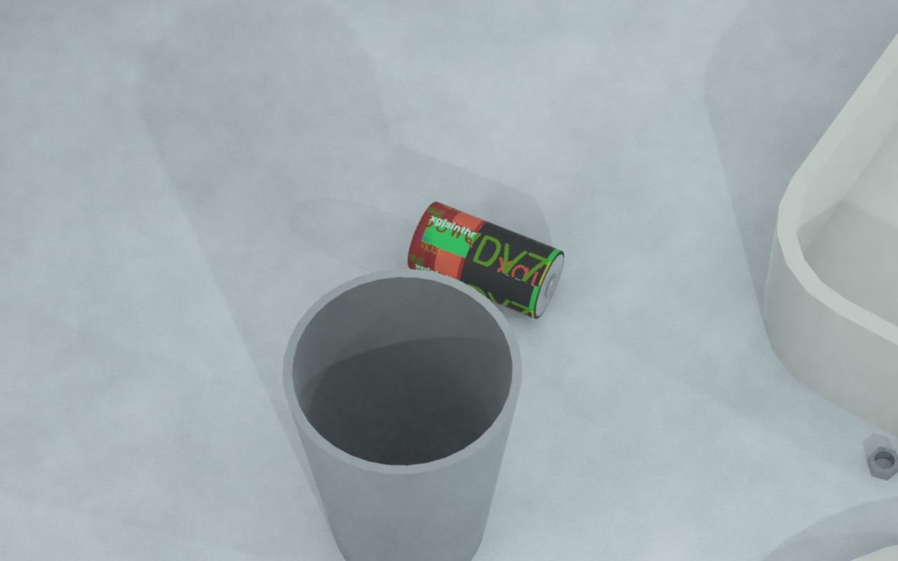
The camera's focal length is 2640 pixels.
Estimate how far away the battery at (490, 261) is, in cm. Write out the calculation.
Real size ~ 5.4 cm
Edge pixels: (414, 231), (556, 287)
Size in the image = sqrt((556 - 414)**2 + (287 - 231)**2) = 153 px
Depth = focal length * real size / size in the image = 2640 * 5.4 / 153 = 93.2 cm
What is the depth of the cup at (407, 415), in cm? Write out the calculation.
Real size ~ 6.7 cm
Edge pixels: (292, 415), (513, 415)
Size in the image = 513 - 292 = 221 px
Depth = focal length * real size / size in the image = 2640 * 6.7 / 221 = 80.0 cm
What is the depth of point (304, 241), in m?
0.96
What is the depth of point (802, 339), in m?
0.90
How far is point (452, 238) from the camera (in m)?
0.93
